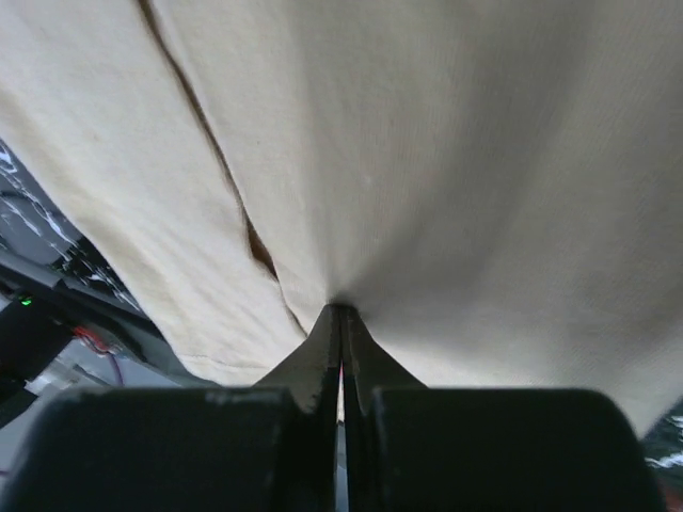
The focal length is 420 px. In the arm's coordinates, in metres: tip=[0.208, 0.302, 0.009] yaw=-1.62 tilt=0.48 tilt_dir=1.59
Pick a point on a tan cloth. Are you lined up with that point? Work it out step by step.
Tan cloth: pixel (456, 170)
Going straight down, the gripper lands at: (341, 313)
Offset right in the picture ≈ 0.026 m
Offset up in the picture ≈ 0.073 m
Picture right, in the arm's axes = (cos(yaw), sin(yaw)) = (cos(-1.62), sin(-1.62)) = (-0.049, -0.999)
Picture up, in the arm's axes = (-sin(yaw), cos(yaw)) = (0.999, -0.049)
Move = offset right · picture right + offset up · picture up = 0.026 · (-0.049, -0.999) + 0.073 · (0.999, -0.049) = (0.072, -0.030) m
New position = tip + move = (0.208, 0.302) + (0.072, -0.030) = (0.280, 0.272) m
Length of the move = √(0.072² + (-0.030)²) = 0.078 m
Lined up (within 0.02 m)? 0.078 ≥ 0.02, so no
